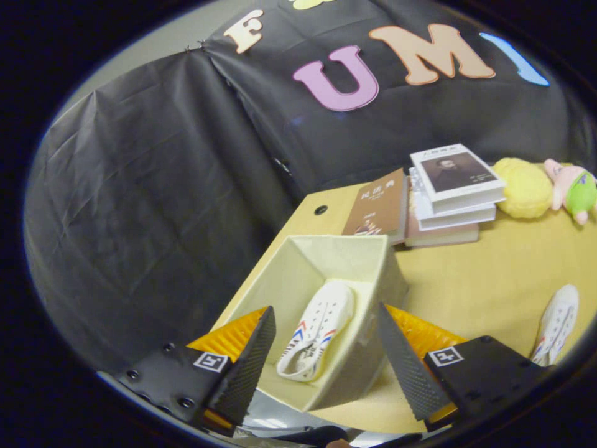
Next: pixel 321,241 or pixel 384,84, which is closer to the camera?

Pixel 321,241

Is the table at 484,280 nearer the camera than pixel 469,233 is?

Yes

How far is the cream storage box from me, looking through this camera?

22.0 centimetres

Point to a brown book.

378,206

